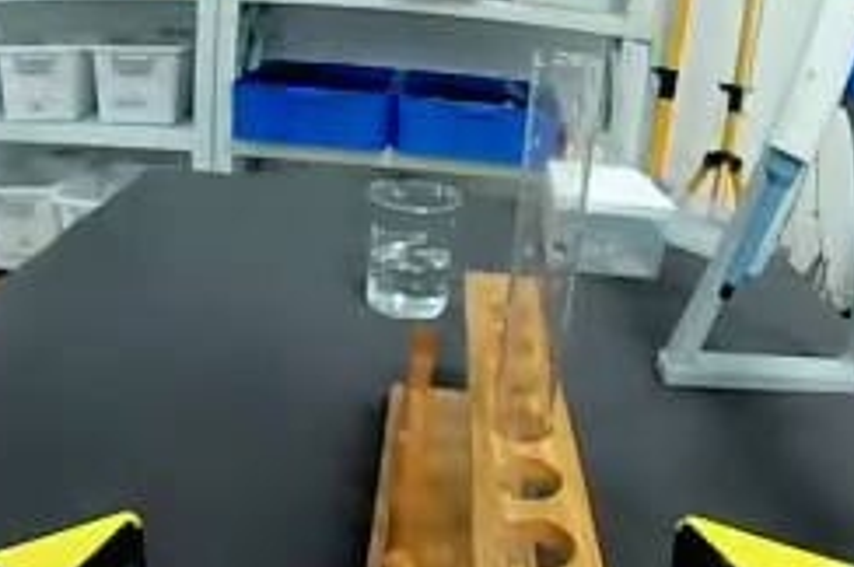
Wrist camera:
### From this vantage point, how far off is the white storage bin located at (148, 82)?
Around 193.2 cm

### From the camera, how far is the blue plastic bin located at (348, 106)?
Around 183.5 cm

